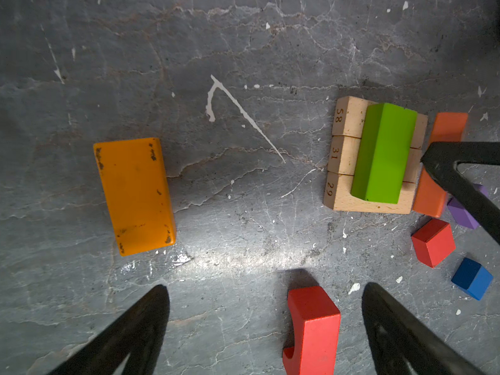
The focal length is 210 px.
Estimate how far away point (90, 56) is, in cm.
10.9
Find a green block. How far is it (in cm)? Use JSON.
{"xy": [385, 153], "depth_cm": 13.8}
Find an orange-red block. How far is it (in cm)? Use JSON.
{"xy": [448, 125], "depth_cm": 12.7}
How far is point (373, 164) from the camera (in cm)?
13.6
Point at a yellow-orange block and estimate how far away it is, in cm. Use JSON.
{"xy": [135, 195], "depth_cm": 11.3}
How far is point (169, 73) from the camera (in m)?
0.121
